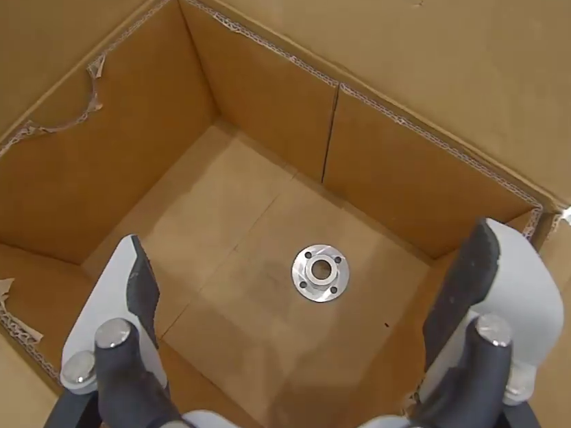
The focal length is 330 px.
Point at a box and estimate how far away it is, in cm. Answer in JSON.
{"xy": [369, 67], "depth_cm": 19.6}
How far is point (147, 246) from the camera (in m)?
0.34
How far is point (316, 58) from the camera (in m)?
0.21
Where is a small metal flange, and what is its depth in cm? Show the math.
Location: (320, 268)
Edges: (291, 273), (349, 273)
Span in pixels = 349 - 291 = 58 px
Real span ≈ 5.8 cm
Distance from the camera = focal length × real span / span in pixels = 330 × 5.8 / 58 = 33.0 cm
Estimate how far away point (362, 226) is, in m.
0.35
